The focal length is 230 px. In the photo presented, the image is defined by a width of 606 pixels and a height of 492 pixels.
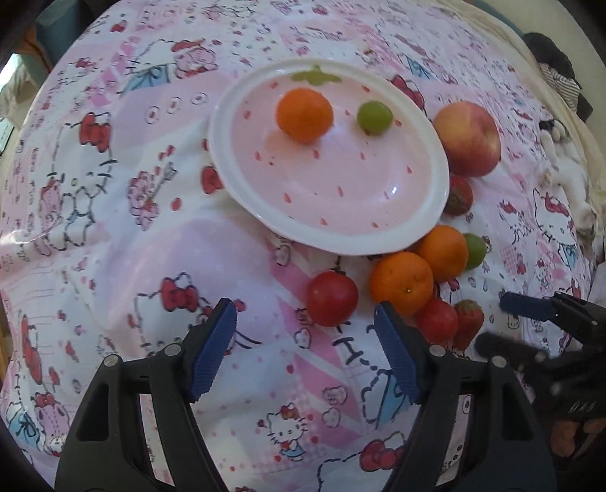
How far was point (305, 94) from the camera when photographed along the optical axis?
0.146 meters

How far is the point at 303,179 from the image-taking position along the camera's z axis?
0.557ft

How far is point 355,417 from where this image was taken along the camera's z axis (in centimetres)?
10.8

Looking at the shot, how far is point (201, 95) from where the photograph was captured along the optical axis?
0.155m

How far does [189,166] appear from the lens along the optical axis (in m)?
0.147

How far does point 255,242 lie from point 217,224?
1.02 inches

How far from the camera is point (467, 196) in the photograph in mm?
160

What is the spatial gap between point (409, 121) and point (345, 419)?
0.251m

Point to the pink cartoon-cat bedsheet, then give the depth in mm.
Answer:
(113,234), 124 mm

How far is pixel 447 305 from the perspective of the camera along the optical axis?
0.420ft

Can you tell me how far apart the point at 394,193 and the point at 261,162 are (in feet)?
0.356

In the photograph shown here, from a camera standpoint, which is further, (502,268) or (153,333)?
(502,268)

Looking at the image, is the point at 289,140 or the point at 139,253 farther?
the point at 289,140

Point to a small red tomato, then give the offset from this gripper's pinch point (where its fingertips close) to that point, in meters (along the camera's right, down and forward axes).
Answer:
[331, 299], offset (0.015, -0.003, -0.005)

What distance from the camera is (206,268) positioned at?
0.128 m

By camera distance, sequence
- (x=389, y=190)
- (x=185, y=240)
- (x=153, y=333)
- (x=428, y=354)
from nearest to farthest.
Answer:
(x=428, y=354), (x=153, y=333), (x=185, y=240), (x=389, y=190)

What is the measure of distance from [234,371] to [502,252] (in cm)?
24.9

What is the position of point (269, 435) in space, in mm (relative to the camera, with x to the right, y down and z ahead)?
(-20, 112, 100)

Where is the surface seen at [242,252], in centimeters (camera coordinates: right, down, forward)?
(-3.8, 0.6, 13.8)
